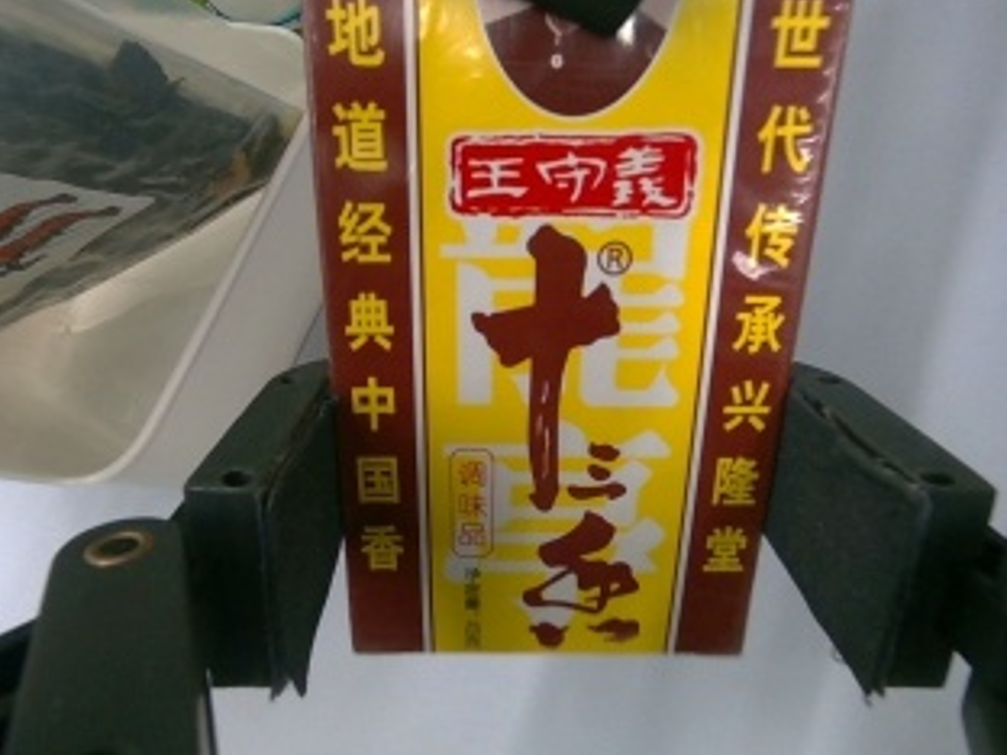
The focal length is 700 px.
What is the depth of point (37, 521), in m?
0.26
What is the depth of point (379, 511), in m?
0.09
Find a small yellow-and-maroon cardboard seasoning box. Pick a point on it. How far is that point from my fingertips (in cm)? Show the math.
Where the fingertips would meet: at (542, 407), depth ≈ 11.2 cm
Small yellow-and-maroon cardboard seasoning box: at (569, 172), depth ≈ 7.8 cm
Ahead = object depth - fingertip depth = 7.8 - 11.2 = -3.4 cm
Right of the fingertips ≈ 0.0 cm
Down from the fingertips ≈ -2.8 cm
Distance = √(ahead² + right² + down²) = √((-3.4)² + 0.0² + (-2.8)²) = 4.4 cm
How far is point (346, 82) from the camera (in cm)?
7.6
